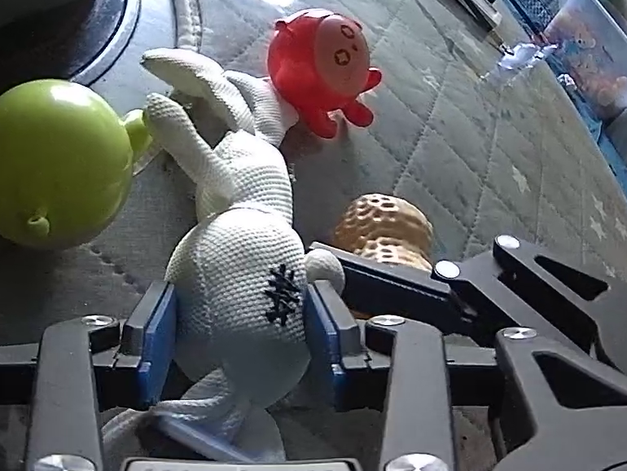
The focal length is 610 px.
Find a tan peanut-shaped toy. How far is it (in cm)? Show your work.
Position in the image: (384, 226)
Edge pixels: (338, 219), (433, 239)
Span in the image = √((433 - 338)² + (239 - 219)²) = 97 px
Actual span ≈ 3.8 cm
Distance = focal length · actual span / span in the image = 610 · 3.8 / 97 = 23.9 cm
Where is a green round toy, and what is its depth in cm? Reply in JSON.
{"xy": [46, 173], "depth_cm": 14.8}
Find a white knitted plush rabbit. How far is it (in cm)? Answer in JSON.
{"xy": [238, 303], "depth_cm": 14.3}
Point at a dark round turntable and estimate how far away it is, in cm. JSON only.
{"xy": [116, 18], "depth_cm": 27.5}
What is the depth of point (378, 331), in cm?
10.5
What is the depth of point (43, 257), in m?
0.18
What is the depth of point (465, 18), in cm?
53.7
